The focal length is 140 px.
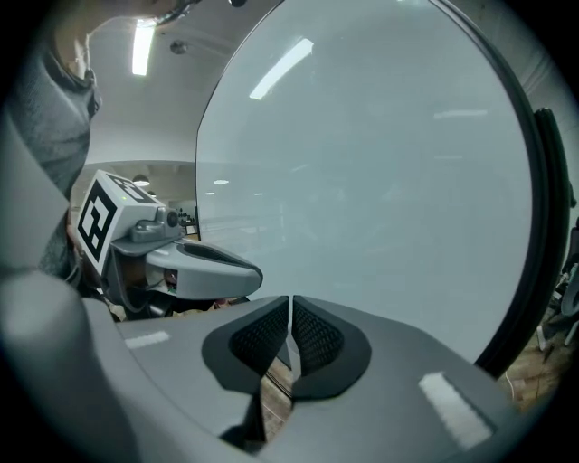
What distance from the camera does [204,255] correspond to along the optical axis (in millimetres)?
142

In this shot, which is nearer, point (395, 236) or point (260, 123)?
point (395, 236)

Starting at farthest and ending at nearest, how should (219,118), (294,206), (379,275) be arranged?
(219,118) → (294,206) → (379,275)

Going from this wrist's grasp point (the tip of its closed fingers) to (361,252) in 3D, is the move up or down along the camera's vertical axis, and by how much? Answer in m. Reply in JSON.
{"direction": "up", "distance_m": 0.031}

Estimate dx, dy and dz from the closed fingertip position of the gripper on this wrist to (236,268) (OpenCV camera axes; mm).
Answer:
(-43, -18, 11)

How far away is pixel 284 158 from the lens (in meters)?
0.179

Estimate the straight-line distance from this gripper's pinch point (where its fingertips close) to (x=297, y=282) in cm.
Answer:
9.4

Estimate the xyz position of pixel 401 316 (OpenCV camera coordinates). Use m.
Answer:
(0.104, 0.081, 0.095)

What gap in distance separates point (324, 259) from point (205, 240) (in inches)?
29.42

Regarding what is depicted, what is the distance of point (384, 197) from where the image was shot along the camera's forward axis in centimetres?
9.8

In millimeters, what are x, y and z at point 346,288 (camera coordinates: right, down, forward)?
(60, 65, 138)

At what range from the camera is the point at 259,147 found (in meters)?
0.219

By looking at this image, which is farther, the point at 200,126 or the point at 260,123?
the point at 200,126

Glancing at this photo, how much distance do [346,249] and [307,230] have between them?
55 millimetres

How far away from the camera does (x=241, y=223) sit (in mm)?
310

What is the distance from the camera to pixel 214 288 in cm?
10.1

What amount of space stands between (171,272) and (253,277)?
72 mm

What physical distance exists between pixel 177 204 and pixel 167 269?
235.17 inches

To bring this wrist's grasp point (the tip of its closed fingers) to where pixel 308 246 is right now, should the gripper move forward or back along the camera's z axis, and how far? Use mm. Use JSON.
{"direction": "forward", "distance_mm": 63}

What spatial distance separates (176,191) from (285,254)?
5470 millimetres

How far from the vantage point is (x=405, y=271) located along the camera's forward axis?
9.1cm

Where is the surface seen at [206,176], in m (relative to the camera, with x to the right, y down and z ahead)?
(-0.378, -0.238, 0.531)

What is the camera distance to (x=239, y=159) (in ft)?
0.920

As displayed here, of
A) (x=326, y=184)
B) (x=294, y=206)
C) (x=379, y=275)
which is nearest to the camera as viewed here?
(x=379, y=275)

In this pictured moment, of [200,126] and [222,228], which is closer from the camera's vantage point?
[222,228]

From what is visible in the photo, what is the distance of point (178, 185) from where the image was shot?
12.253 ft

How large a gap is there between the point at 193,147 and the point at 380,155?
3.044 m
